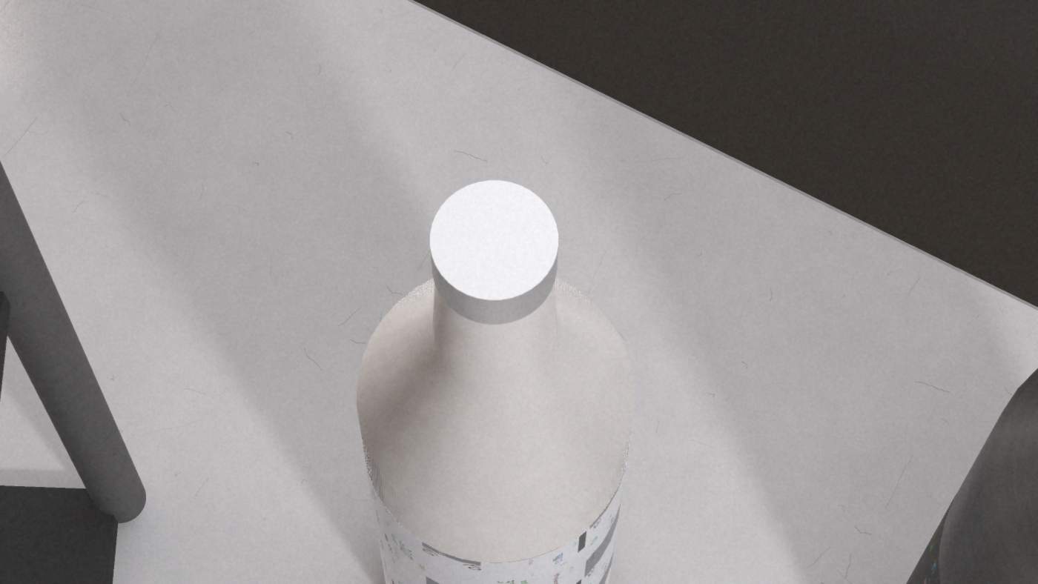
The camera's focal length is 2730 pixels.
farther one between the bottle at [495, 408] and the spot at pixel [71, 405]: The spot at pixel [71, 405]
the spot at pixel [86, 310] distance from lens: 0.95 metres
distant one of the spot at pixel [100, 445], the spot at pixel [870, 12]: The spot at pixel [870, 12]
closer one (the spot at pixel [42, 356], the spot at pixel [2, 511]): The spot at pixel [42, 356]
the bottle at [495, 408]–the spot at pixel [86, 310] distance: 0.29 metres
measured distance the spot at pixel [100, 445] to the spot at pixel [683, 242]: 0.23 metres
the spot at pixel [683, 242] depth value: 0.96 metres
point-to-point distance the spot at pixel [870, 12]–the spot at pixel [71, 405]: 0.67 metres
